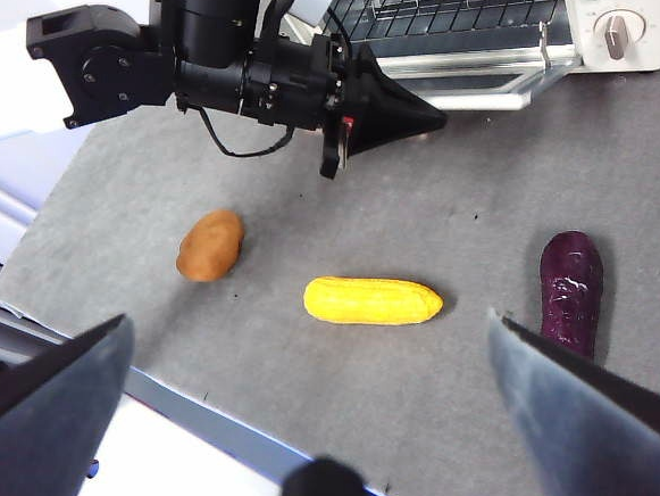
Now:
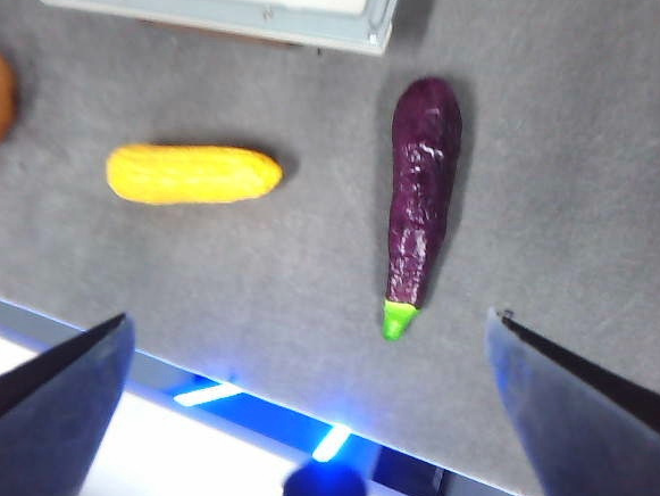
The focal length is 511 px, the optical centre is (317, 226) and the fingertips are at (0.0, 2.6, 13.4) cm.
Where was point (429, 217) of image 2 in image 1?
[578, 340]
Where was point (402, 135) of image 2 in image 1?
[549, 271]
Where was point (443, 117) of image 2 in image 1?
[585, 259]
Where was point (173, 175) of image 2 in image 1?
[355, 298]
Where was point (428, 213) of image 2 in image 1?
[576, 336]
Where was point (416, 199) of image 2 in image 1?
[564, 322]
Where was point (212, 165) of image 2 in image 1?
[388, 291]
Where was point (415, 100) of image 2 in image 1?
[559, 245]
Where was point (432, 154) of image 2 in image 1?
[576, 285]
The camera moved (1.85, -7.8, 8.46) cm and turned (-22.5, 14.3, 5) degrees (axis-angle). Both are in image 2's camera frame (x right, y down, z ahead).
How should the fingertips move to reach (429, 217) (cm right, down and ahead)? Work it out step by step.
In image 1: (578, 340)
Lens distortion: small
Corrected for the turn = (578, 340) rotated by (22.5, -14.3, -5) degrees = (431, 119)
Shift in y = 119 − 217 = -98 px
Pixels from centre = 119 − 226 = -107 px
Depth = (focal length × move down − pixels from centre × move ahead) / shift = (511 × (-7.8) − (-107) × 8.46) / (-98) = (-3985.8 − (-905.22)) / (-98) = -3080.58 / (-98) = 31.4 cm
Right of the camera = (x − centre x) × depth / focal length = (429 − 317) × 31.4 / 511 = 6.9 cm
Down from the camera = (y − centre y) × depth / focal length = (217 − 226) × 31.4 / 511 = -0.6 cm
From the fingertips = (right, down, depth) − fingertips = (6.9, -0.6, 31.4) − (0.0, 2.6, 13.4) = (6.9, -3.2, 18.0) cm
Would closing now pinch that exact spot? no
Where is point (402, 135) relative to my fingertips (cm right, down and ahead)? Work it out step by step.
In image 1: (549, 271)
Lens distortion: small
Corrected for the turn = (549, 271) rotated by (22.5, -14.3, -5) degrees = (409, 54)
Shift in y = 54 − 135 = -81 px
Pixels from centre = 54 − 226 = -172 px
Depth = (focal length × move down − pixels from centre × move ahead) / shift = (511 × (-7.8) − (-172) × 8.46) / (-81) = (-3985.8 − (-1455.12)) / (-81) = -2530.68 / (-81) = 31.2 cm
Right of the camera = (x − centre x) × depth / focal length = (402 − 317) × 31.2 / 511 = 5.2 cm
Down from the camera = (y − centre y) × depth / focal length = (135 − 226) × 31.2 / 511 = -5.6 cm
From the fingertips = (right, down, depth) − fingertips = (5.2, -5.6, 31.2) − (0.0, 2.6, 13.4) = (5.2, -8.2, 17.8) cm
Would closing now pinch that exact spot? no
